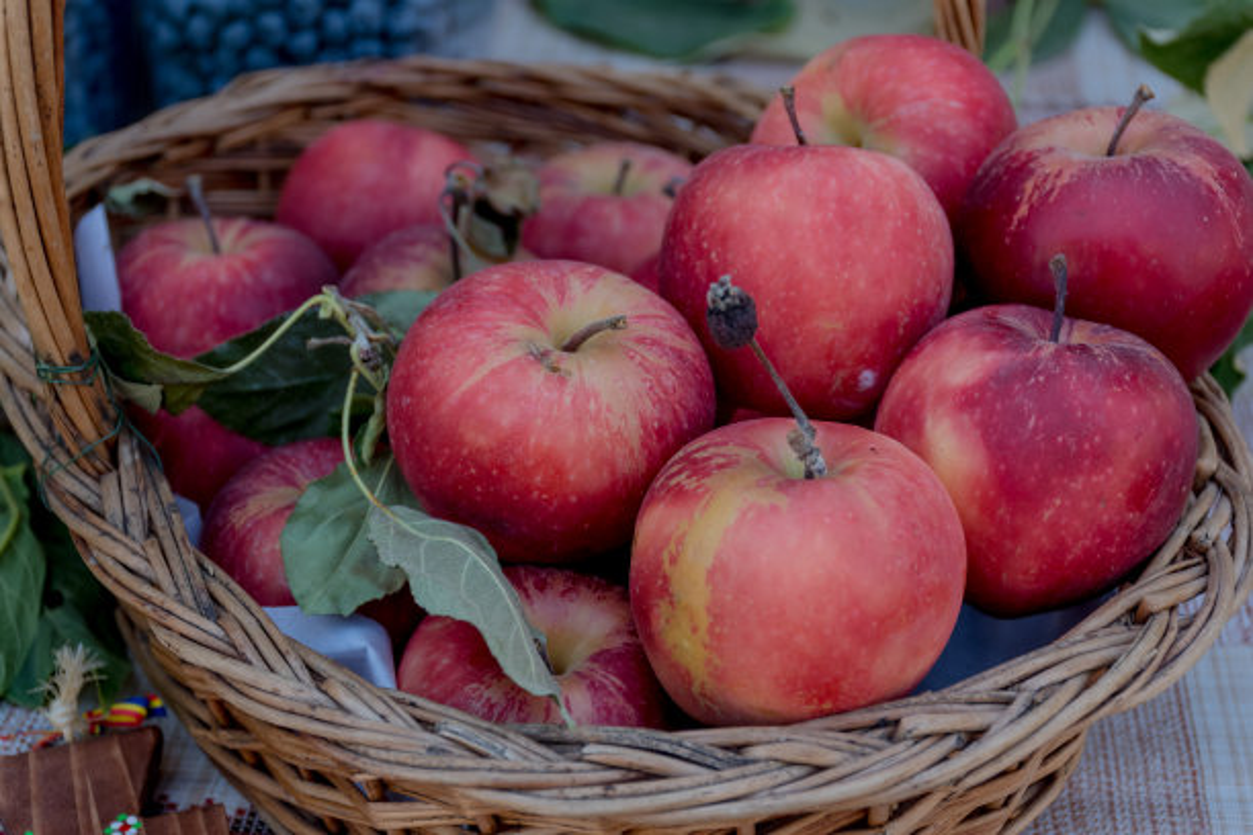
Input: Find the true width of the shiny red apple at pixel [543, 404]. In millimetres, please.
Output: 75 mm.
Input: Determine the physical width of the red apple at pixel [795, 574]. In millimetres, please.
Output: 72 mm.
Input: What's the straight distance from the apple stem at pixel [744, 332] over to the red apple at pixel [795, 574], in millimetres?
Output: 53 mm.
Input: wondering how long the apple stem at pixel [744, 332] is
In millimetres, please.
Output: 45 mm.
